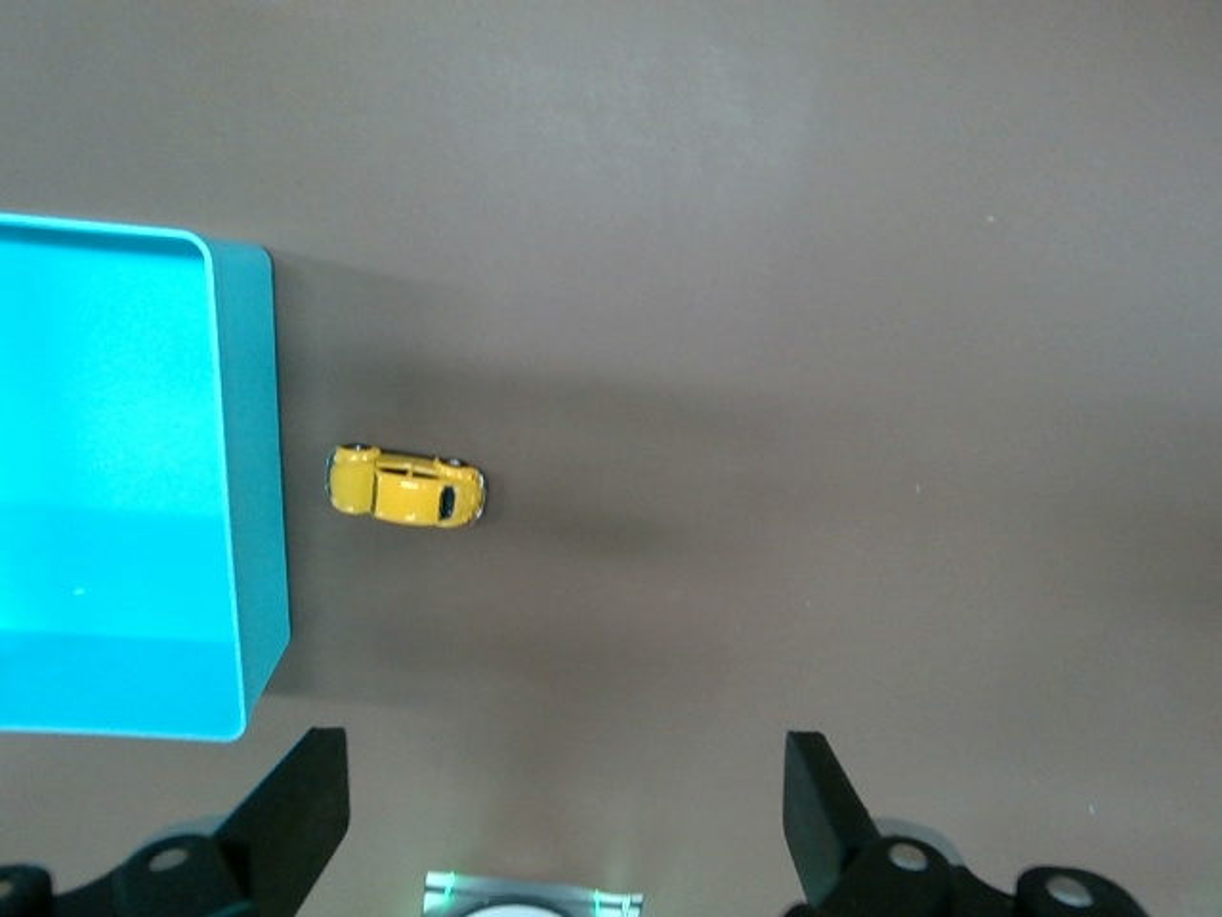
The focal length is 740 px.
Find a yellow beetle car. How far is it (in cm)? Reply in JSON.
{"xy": [401, 488], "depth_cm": 50.5}
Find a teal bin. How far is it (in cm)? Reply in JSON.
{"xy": [142, 505], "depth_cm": 53.4}
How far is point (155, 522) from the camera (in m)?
0.538
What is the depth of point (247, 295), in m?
0.435
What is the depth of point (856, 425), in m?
0.535
